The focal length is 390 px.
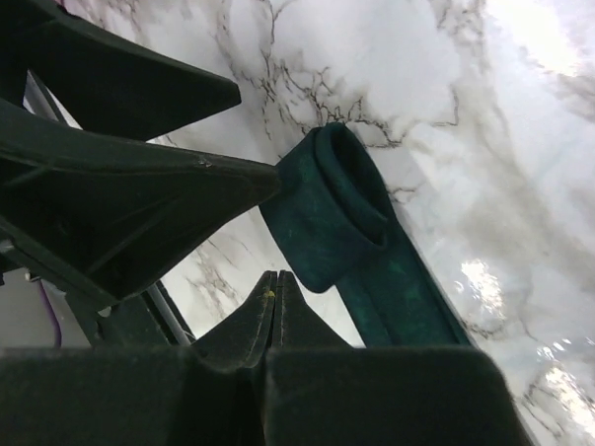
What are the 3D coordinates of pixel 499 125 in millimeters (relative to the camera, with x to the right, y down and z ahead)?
(85, -41, 163)

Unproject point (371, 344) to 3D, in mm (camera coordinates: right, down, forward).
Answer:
(41, 68, 217)

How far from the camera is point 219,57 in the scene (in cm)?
23.2

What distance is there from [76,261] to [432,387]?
0.13 meters

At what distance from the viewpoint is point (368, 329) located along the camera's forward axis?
214mm

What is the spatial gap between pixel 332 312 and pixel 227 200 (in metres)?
0.11

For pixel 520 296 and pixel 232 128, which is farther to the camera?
pixel 232 128

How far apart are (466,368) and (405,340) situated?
18.1 centimetres

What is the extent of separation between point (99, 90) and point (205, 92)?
0.05 m

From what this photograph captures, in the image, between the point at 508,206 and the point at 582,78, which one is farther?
the point at 508,206

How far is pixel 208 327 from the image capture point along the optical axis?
0.30 m

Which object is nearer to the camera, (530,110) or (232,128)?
(530,110)

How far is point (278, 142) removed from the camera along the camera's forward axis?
224 mm

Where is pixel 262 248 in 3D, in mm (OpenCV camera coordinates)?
(-22, 16, 250)

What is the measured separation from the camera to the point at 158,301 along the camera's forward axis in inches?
13.06

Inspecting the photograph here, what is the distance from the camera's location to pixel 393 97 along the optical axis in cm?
18.4

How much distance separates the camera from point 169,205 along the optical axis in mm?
140

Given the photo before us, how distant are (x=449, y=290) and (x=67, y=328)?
420mm

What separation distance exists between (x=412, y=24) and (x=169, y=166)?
124mm

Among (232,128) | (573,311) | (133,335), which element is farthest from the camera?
(133,335)

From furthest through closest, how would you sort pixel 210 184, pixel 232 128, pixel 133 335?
pixel 133 335 > pixel 232 128 > pixel 210 184

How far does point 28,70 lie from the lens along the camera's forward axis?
163 millimetres

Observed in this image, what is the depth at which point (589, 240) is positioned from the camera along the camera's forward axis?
15.6 centimetres
